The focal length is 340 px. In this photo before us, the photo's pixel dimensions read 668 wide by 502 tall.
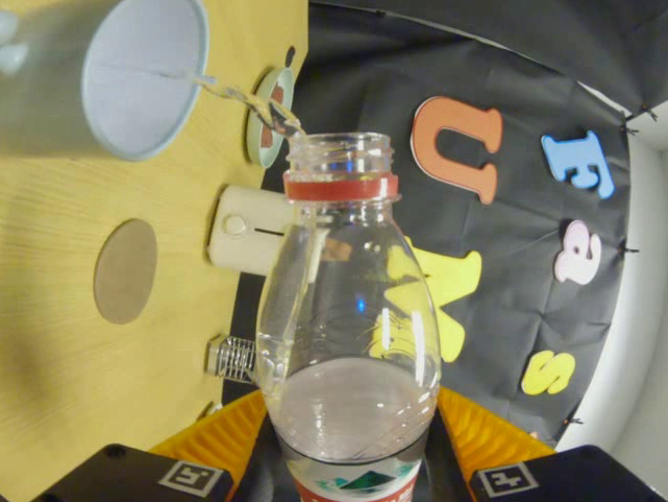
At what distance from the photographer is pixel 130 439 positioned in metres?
0.262

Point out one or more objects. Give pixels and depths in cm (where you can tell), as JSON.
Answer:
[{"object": "coaster", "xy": [125, 270], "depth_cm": 26.0}, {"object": "tilted bottle", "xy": [348, 326], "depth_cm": 8.7}, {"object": "cup", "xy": [93, 75]}]

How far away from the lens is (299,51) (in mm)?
638

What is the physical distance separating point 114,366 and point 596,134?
163.0 centimetres

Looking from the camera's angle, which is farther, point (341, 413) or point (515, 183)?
point (515, 183)

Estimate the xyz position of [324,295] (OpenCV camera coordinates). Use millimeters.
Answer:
(-3, 13, 89)

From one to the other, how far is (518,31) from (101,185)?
4.043 ft

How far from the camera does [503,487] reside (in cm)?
5.5

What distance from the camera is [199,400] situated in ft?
1.568

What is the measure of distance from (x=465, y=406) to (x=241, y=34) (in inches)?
18.99

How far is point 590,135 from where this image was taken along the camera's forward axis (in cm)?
100.3

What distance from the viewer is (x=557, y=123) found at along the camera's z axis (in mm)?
961

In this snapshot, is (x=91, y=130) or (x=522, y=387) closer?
(x=91, y=130)

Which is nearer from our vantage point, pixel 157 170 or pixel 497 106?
pixel 157 170

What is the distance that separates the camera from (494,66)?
0.878 metres

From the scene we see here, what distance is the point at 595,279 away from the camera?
3.286 ft

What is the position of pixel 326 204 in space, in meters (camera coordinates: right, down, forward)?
(-0.002, -0.014, 0.090)

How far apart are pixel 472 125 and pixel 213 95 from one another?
0.787m
